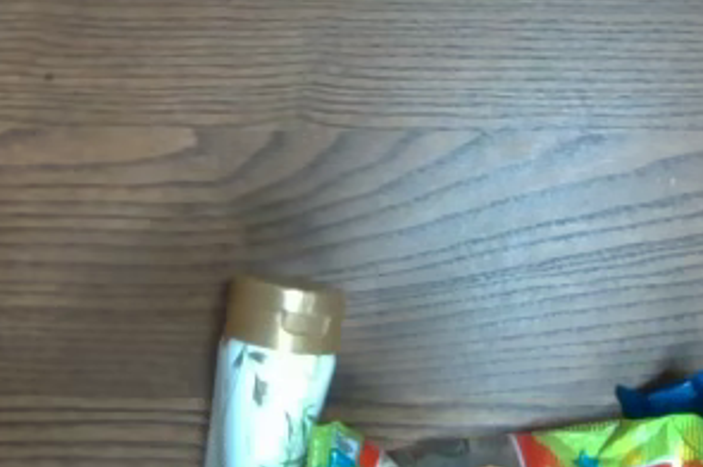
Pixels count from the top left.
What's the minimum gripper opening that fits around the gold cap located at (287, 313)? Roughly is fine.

3 centimetres

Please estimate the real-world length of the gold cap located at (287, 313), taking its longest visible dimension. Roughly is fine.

5 centimetres

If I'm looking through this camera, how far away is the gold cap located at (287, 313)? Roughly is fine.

30 centimetres

